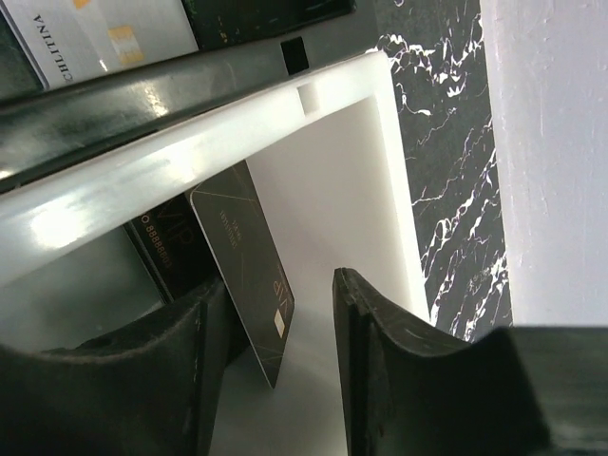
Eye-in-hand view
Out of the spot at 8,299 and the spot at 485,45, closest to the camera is the spot at 8,299.
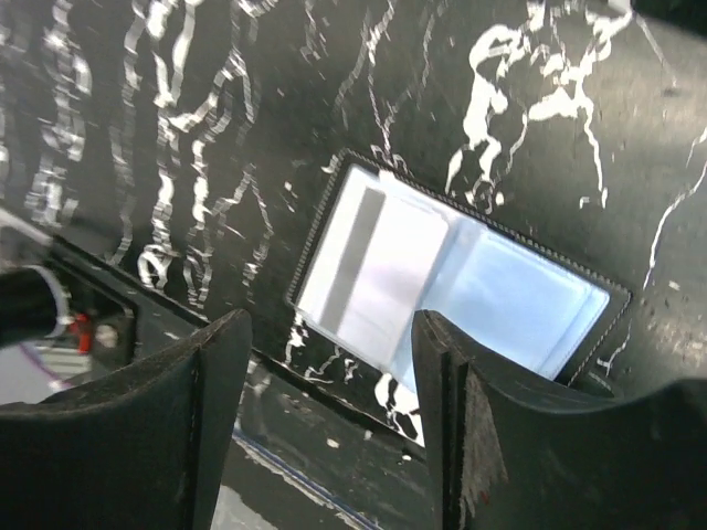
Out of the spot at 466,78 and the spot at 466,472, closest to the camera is the spot at 466,472.
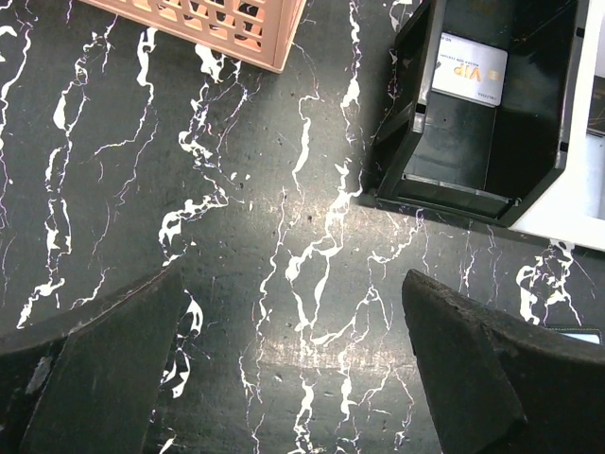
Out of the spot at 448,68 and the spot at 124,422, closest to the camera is the spot at 124,422.
